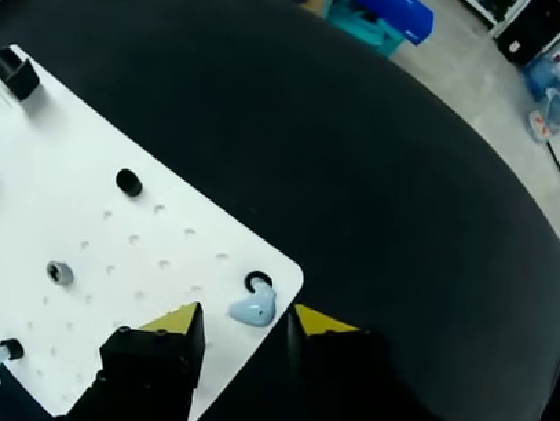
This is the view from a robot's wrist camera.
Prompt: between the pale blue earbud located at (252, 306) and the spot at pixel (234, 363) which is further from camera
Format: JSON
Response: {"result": "spot at pixel (234, 363)"}

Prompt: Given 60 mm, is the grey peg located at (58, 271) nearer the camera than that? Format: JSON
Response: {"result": false}

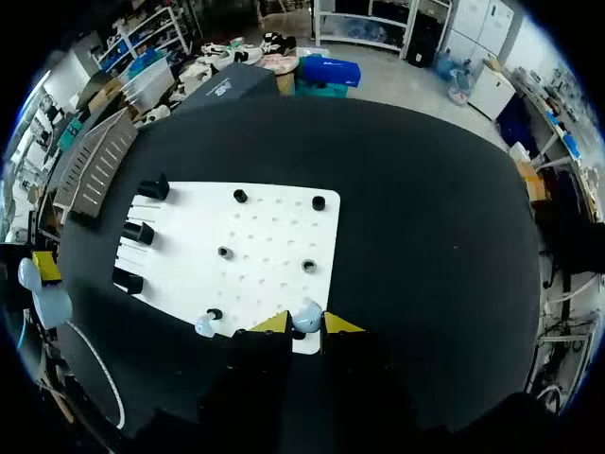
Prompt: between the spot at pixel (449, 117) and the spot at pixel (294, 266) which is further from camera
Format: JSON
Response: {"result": "spot at pixel (449, 117)"}

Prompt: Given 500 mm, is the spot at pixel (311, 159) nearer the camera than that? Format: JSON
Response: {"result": true}

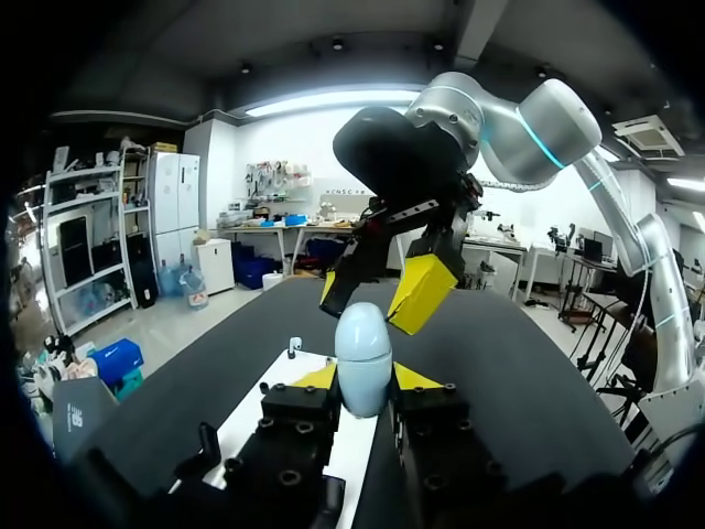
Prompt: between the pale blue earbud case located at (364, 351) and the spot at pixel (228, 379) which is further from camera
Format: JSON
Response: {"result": "spot at pixel (228, 379)"}

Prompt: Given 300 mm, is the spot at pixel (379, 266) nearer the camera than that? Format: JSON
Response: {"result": true}

